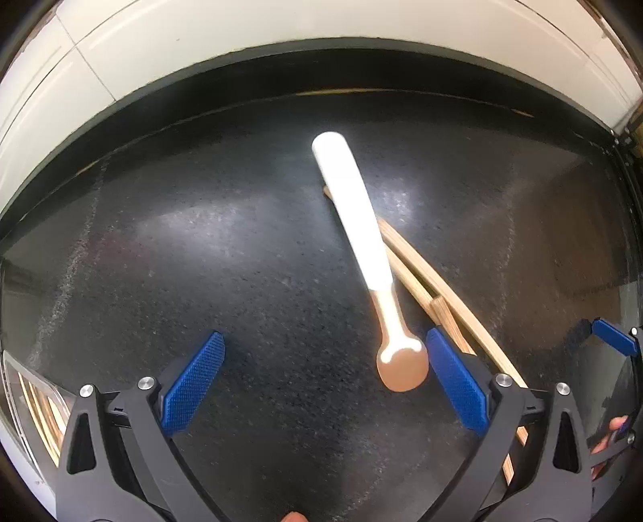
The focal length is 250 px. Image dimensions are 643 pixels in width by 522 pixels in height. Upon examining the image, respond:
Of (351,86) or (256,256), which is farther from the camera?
(351,86)

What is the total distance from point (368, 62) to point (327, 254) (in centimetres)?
13.5

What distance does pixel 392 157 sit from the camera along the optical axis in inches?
5.29

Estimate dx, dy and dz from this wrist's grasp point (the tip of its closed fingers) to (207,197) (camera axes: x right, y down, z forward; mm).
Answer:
(-67, -71, 0)

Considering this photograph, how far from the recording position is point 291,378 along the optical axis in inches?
4.26

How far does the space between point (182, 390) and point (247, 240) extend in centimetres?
8.1

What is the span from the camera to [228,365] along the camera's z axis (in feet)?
0.36

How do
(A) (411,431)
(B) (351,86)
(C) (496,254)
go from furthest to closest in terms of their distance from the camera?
(B) (351,86)
(C) (496,254)
(A) (411,431)

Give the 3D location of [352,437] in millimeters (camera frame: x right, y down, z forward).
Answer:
(15, 89, 100)

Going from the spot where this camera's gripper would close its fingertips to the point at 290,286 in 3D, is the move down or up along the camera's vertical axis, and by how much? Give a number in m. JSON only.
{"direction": "up", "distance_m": 0.022}

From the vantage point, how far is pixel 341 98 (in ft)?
0.48

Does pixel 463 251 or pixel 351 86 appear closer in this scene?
pixel 463 251

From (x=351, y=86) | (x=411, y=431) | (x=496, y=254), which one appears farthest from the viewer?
(x=351, y=86)

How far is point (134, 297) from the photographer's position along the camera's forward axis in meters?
0.12

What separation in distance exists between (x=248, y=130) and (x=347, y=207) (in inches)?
3.57

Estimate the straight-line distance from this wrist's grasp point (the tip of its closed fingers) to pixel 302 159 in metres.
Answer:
0.09

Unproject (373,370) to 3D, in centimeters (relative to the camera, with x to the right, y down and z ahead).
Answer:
(2.5, 5.3, 10.8)

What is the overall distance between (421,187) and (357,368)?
0.10 m

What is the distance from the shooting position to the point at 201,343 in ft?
0.30

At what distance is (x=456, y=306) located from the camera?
107 mm

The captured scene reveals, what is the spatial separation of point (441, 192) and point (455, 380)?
0.10m

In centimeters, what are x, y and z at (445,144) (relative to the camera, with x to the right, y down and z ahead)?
(8.3, -7.7, 13.7)

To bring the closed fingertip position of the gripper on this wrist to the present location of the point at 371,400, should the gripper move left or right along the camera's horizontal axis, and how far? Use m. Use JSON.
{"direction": "right", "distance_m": 0.025}

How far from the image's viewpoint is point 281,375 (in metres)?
0.11

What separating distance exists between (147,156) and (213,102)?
0.214 ft

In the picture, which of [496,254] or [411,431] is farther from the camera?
[496,254]

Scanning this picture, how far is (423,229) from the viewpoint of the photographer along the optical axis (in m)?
0.12
